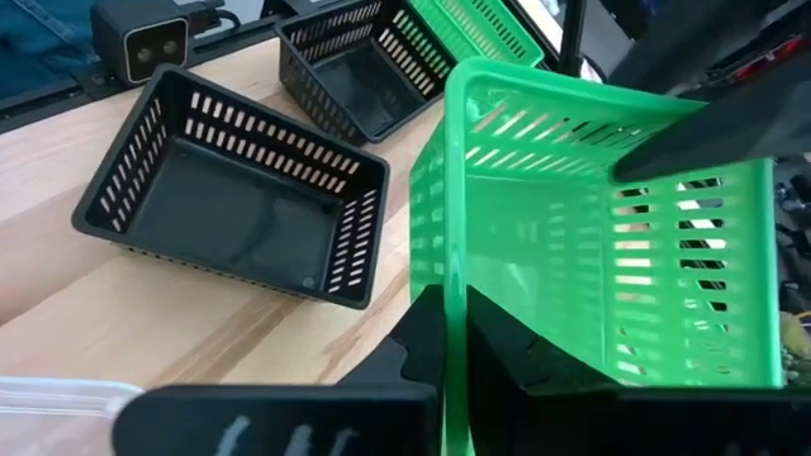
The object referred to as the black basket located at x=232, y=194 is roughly 15.0 centimetres long.
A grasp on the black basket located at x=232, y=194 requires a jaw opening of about 10.6 centimetres.
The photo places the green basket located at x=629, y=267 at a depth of 17.4 centimetres.
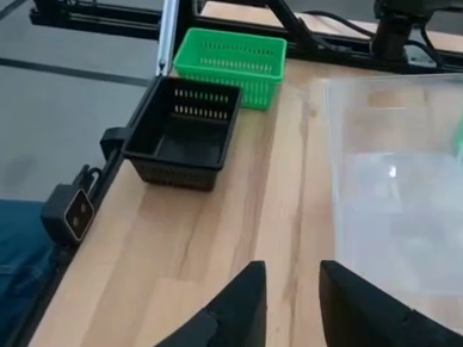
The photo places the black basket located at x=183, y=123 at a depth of 52.9 centimetres.
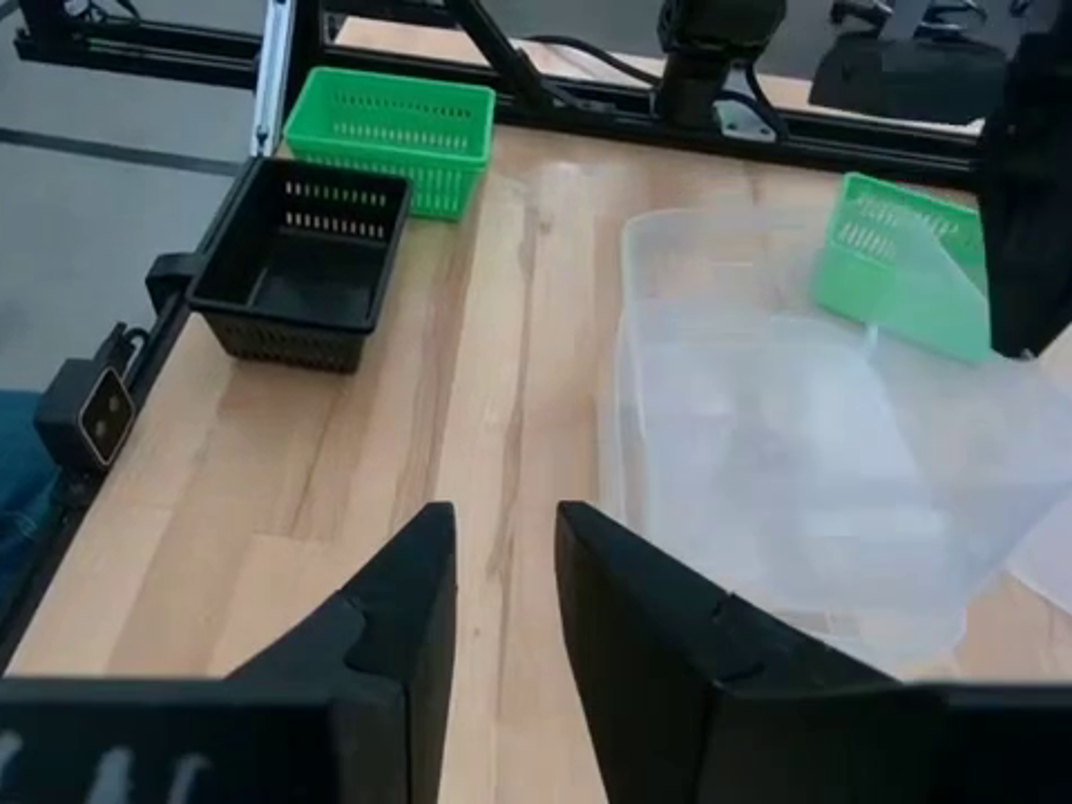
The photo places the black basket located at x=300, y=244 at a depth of 53.0 centimetres.
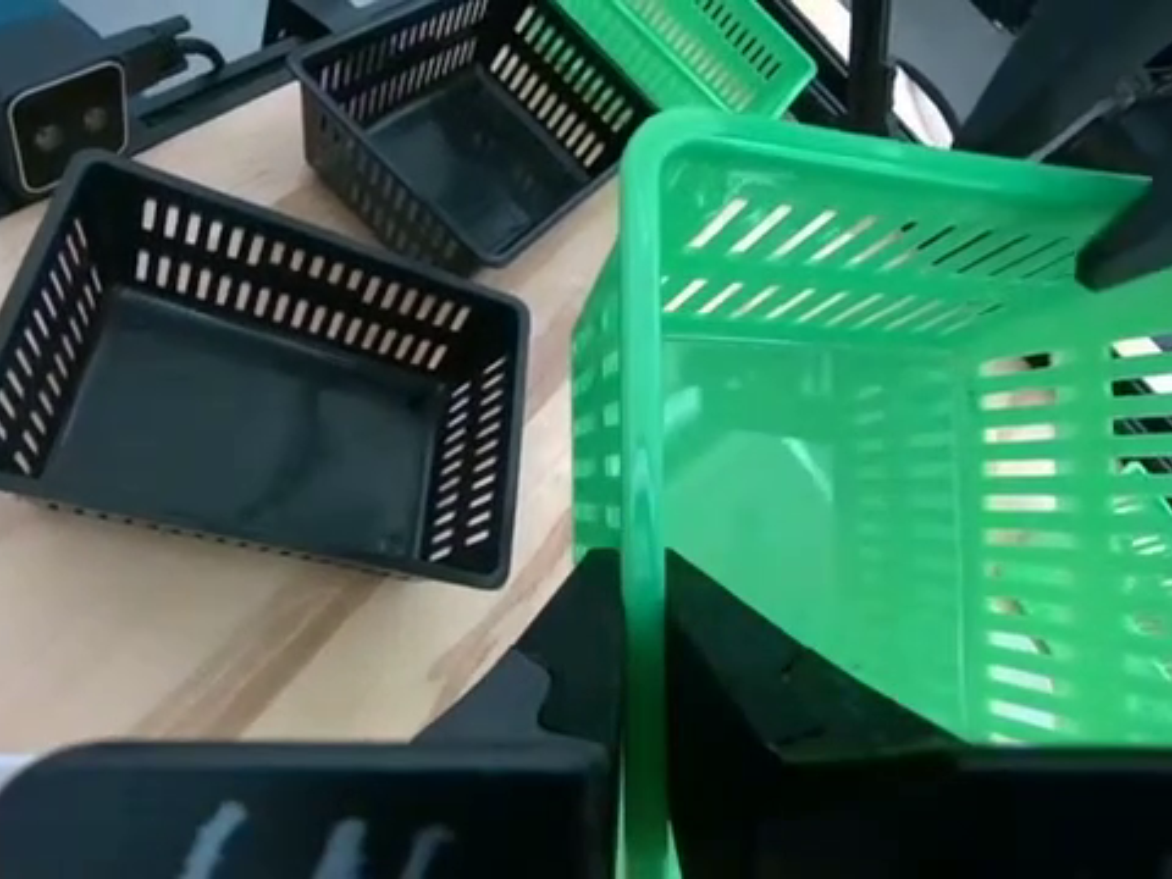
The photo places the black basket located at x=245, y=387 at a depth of 28.5 centimetres.
